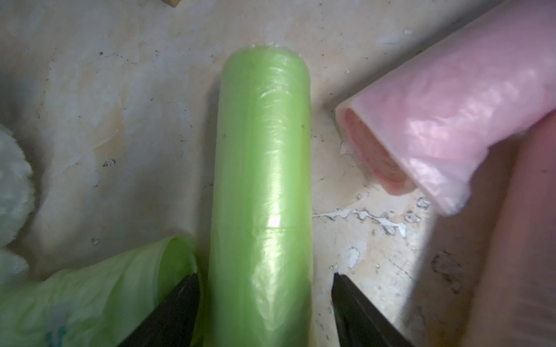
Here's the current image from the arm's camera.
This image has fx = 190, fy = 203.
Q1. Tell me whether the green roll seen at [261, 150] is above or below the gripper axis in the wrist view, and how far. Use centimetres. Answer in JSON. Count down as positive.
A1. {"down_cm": -5.8}

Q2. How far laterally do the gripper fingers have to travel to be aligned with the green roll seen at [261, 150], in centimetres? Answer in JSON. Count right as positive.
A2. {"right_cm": -0.3}

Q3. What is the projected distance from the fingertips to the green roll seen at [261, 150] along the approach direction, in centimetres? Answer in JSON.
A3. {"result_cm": 1.9}

